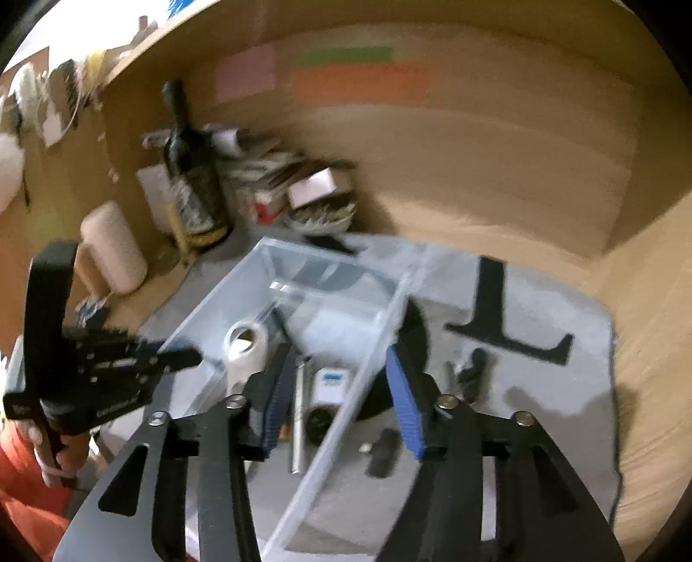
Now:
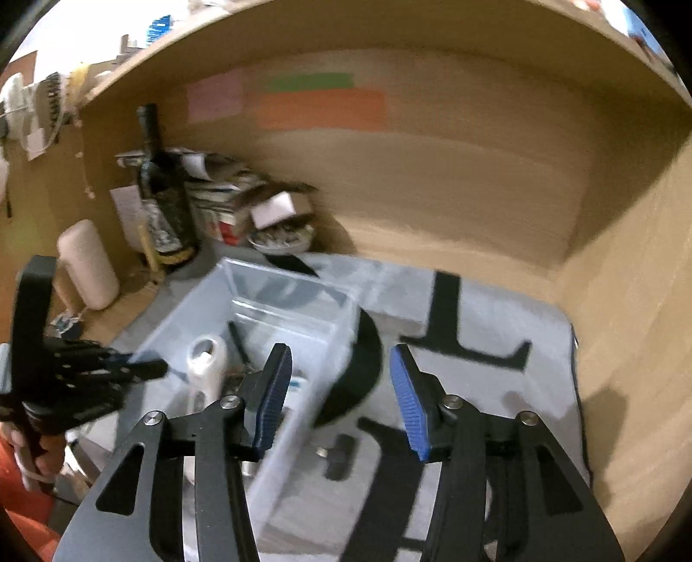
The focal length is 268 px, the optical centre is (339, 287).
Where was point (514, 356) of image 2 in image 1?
[556, 349]
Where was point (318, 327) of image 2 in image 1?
[362, 312]
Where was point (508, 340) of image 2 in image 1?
[552, 332]
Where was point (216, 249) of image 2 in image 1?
[251, 229]
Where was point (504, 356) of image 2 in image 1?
[547, 348]
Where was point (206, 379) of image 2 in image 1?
[243, 367]
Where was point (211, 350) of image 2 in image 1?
[250, 337]
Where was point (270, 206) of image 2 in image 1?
[308, 184]
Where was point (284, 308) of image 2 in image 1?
[326, 292]
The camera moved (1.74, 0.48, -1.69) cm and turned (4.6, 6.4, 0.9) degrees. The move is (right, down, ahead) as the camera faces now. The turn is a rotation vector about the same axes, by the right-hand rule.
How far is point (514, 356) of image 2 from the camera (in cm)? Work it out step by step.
Match in image 1: (556, 349)
Lens distortion: too large to triangulate
Depth: about 26.6 cm
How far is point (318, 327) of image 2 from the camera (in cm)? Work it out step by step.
Match in image 1: (362, 312)
Lens distortion: small
Without the rotation = (362, 312) rotated by (-4.6, -6.4, -0.9) degrees = (333, 334)
Parallax in x = 333 - 318 = 15 px
Pixels from centre = 333 - 339 = -6 px
Depth = (focal length * move right - pixels from centre * move ahead) / parallax = (268 * 1.74 - (-6) * (-1.69)) / 15 = (466.32 - 10.14) / 15 = 456.18 / 15 = 30.4 cm
